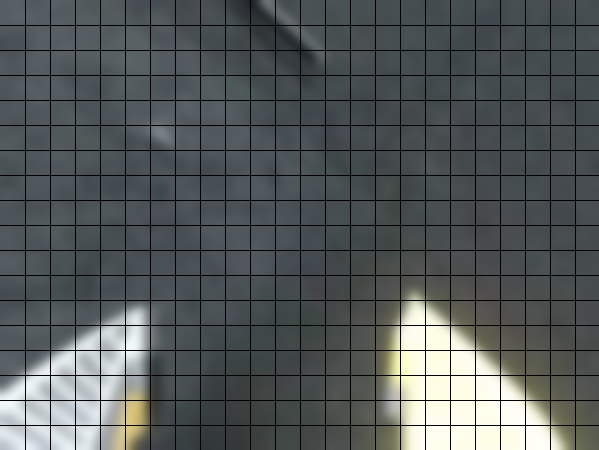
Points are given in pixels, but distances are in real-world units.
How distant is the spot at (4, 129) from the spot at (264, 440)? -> about 0.098 metres
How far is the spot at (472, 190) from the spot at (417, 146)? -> about 0.020 metres
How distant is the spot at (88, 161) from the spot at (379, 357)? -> about 0.088 metres
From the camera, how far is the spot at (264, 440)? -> about 0.177 metres
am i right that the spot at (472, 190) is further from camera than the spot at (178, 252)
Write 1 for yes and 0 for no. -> 1
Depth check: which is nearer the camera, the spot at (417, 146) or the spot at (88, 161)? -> the spot at (88, 161)
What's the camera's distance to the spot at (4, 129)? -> about 0.184 metres
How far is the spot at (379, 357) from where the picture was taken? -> about 0.197 metres
